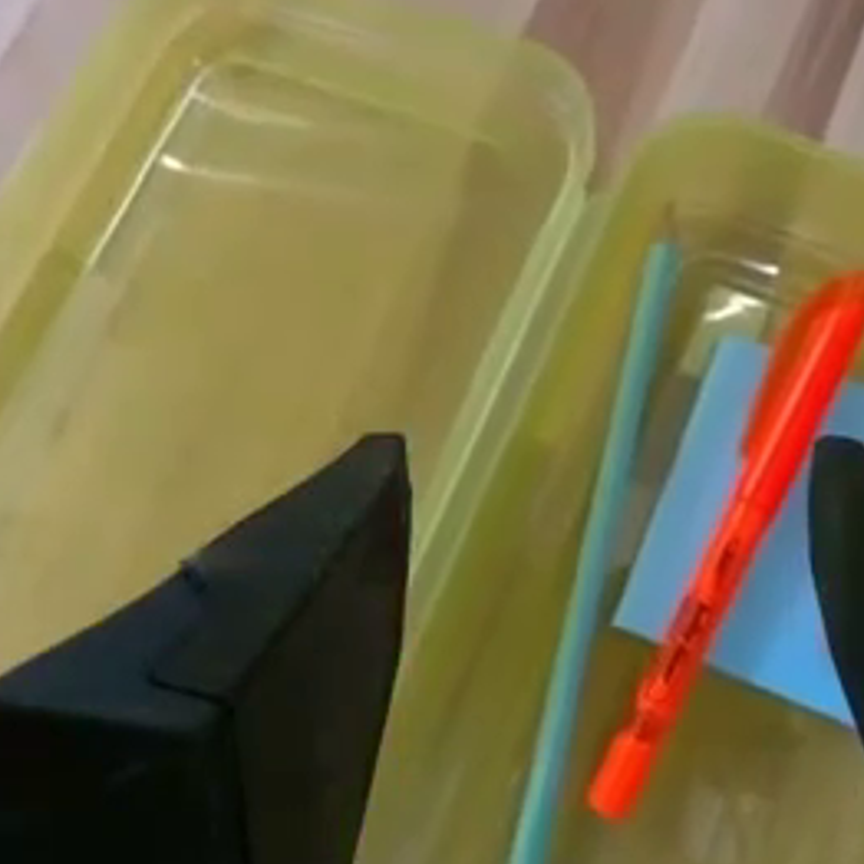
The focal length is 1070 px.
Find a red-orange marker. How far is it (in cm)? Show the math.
Location: (812, 357)
Edges: (597, 808), (851, 276)
Span in pixels = √((851 - 597)² + (808 - 276)²) = 590 px
Actual span ≈ 14.0 cm
Distance from the camera = focal length · actual span / span in pixels = 1070 · 14.0 / 590 = 25.4 cm
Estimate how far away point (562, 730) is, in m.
0.250
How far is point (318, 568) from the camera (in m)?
0.074
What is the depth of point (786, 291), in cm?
28.4
